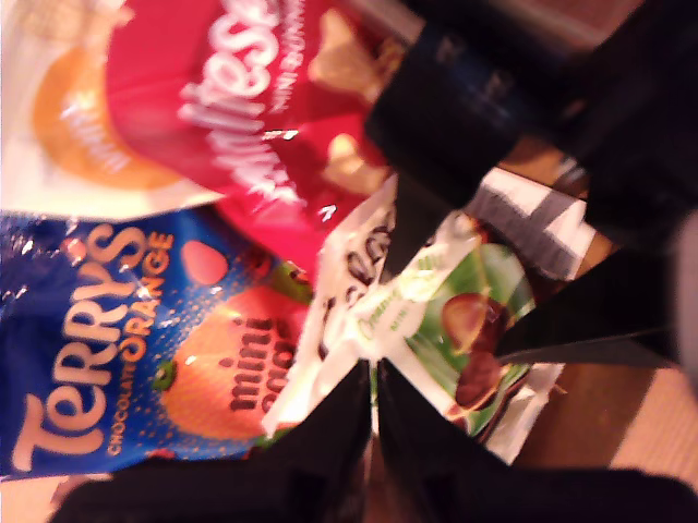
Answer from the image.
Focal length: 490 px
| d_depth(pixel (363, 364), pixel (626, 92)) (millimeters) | 28 |
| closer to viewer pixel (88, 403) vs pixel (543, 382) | pixel (88, 403) |
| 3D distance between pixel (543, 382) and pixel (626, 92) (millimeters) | 148 |
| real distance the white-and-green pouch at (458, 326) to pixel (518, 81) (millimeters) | 105 |
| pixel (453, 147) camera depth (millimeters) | 114 |
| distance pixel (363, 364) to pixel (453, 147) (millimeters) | 58 |
